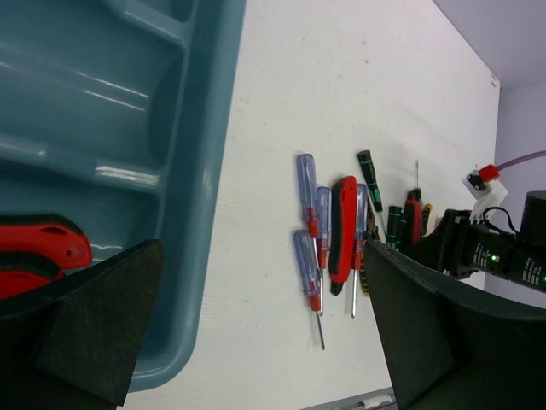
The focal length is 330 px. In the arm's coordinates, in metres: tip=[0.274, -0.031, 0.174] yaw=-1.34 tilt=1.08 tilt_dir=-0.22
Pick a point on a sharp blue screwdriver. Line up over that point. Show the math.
Sharp blue screwdriver: pixel (361, 188)
Where the gripper would land: (175, 237)
Error right in the image ≈ 0.288 m
Error up in the image ≈ 0.054 m
Image right, in the arm's axes = (cos(yaw), sin(yaw)) = (cos(-1.34), sin(-1.34)) = (0.229, -0.973)
Image up, in the arm's axes = (-sin(yaw), cos(yaw)) = (0.973, 0.229)
Move = error right × image right + error up × image up = 0.288 × (0.229, -0.973) + 0.054 × (0.973, 0.229) = (0.118, -0.268) m
New position = tip + move = (0.274, -0.031) + (0.118, -0.268) = (0.392, -0.299) m
Distance to move = √(0.118² + (-0.268)²) = 0.293 m
Lined up before moving (within 0.02 m)? 0.293 ≥ 0.02, so no
